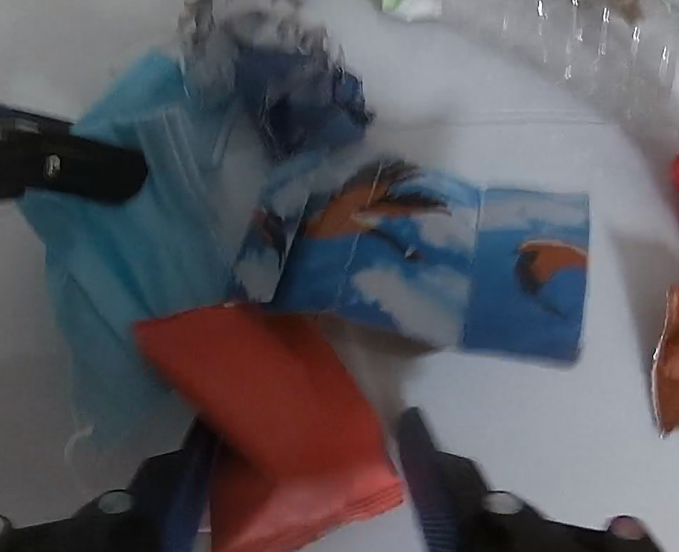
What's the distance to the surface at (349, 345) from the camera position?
13.6 cm.
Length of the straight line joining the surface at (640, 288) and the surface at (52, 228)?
20.5 cm.
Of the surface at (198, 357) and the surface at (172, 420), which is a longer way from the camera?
The surface at (172, 420).
